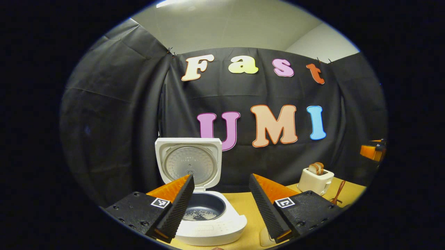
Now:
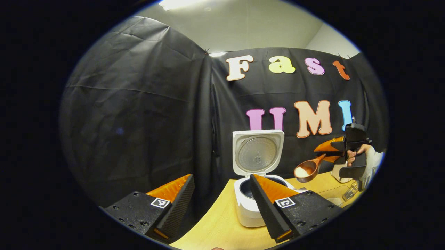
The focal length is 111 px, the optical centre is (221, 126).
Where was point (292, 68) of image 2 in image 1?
[255, 69]
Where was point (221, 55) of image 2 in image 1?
[183, 54]
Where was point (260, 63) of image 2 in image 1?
[220, 63]
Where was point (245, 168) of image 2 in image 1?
hidden
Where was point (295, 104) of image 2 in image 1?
[252, 108]
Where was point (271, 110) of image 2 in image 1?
[223, 115]
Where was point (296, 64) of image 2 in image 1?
[261, 64]
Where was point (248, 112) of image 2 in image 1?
[199, 116]
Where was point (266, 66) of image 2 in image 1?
[226, 66]
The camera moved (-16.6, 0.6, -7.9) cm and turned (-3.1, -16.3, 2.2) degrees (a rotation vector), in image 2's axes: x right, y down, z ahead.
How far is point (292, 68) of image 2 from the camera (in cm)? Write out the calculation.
Same point in image 1: (255, 69)
Lens distortion: too large to triangulate
Depth by eye ~ 66.2 cm
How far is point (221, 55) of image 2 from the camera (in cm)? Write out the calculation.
Same point in image 1: (183, 54)
Lens distortion: too large to triangulate
Depth by eye ~ 98.1 cm
